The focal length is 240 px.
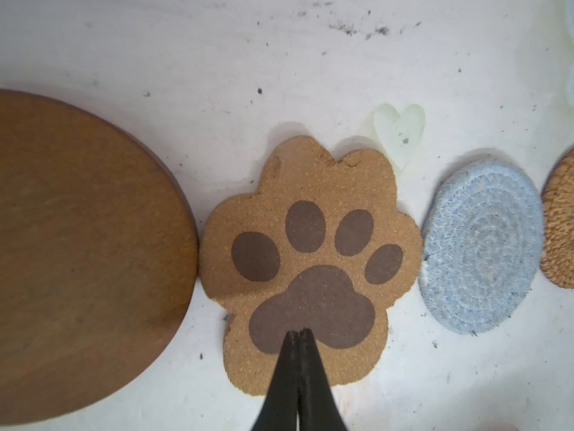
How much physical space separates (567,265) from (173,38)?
0.283 m

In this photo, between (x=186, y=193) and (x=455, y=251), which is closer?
(x=186, y=193)

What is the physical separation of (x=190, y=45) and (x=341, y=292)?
12.1 centimetres

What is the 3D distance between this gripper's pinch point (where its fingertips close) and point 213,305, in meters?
0.043

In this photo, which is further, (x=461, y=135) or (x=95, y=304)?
(x=461, y=135)

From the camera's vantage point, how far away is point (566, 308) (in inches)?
7.25

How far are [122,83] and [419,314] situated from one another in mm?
183

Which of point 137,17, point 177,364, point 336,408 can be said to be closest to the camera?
point 336,408

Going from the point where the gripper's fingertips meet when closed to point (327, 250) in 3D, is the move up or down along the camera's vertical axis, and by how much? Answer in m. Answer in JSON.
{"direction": "up", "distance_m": 0.032}

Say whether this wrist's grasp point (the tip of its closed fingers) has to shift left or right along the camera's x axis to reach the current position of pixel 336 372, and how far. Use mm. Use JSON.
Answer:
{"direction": "right", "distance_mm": 23}

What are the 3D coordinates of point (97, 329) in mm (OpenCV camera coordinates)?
(-68, 39, 93)

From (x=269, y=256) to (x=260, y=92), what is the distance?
6.7 centimetres

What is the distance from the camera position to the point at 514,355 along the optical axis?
6.92 inches

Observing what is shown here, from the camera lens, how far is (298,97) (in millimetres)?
108

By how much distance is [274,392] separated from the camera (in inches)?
2.64

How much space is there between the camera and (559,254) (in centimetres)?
16.7

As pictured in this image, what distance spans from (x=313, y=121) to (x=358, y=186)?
0.118ft

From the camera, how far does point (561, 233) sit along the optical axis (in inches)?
6.47

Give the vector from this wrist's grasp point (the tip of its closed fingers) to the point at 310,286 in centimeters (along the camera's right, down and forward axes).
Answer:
(0.7, -1.6, 2.2)

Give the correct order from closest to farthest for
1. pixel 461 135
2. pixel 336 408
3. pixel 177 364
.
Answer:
pixel 336 408 → pixel 177 364 → pixel 461 135

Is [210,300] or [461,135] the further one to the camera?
[461,135]

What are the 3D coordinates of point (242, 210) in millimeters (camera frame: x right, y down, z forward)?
(-19, -2, 104)

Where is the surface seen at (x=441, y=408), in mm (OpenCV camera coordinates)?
(105, 123, 163)

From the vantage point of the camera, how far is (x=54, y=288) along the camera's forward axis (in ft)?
0.287

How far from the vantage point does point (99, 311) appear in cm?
9.2

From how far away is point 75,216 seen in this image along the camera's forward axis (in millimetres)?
86

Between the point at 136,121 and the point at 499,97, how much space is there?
0.631ft
